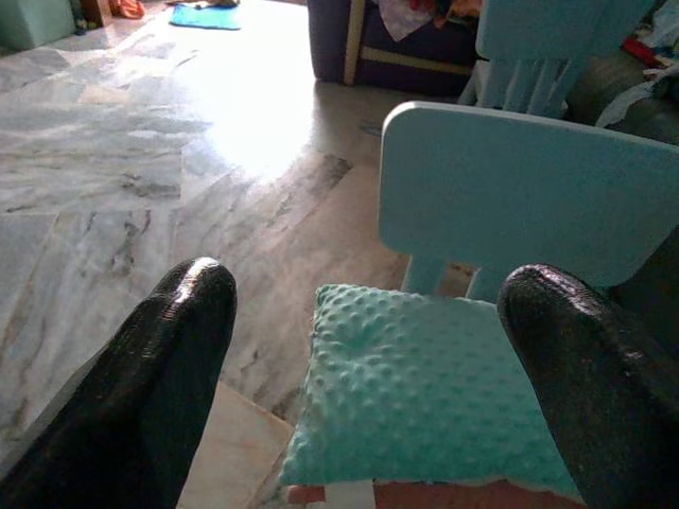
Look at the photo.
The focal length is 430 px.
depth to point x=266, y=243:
124 cm
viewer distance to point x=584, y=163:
49 cm
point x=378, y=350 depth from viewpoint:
49 cm
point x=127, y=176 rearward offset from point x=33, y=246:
24 cm
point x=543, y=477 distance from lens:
41 cm
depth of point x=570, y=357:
8 cm
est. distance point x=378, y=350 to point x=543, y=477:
20 cm
